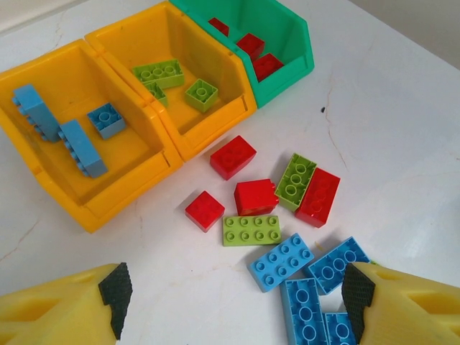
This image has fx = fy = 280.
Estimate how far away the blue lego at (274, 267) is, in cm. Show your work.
Physical size ≈ 6.5 cm
Edges: (256, 280), (306, 245)
Size in pixels = √((306 - 256)² + (280 - 245)²) = 61 px
Depth = focal length × physical size / size in pixels = 280 × 6.5 / 61 = 29.8 cm
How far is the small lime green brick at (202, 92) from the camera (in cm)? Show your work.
Physical size ≈ 3.8 cm
Edges: (194, 107), (208, 83)
Size in pixels = √((208 - 194)² + (107 - 83)²) = 28 px
Depth = focal length × physical size / size in pixels = 280 × 3.8 / 28 = 38.0 cm
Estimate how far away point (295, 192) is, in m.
0.33
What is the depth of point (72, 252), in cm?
29.1
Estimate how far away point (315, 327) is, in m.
0.27
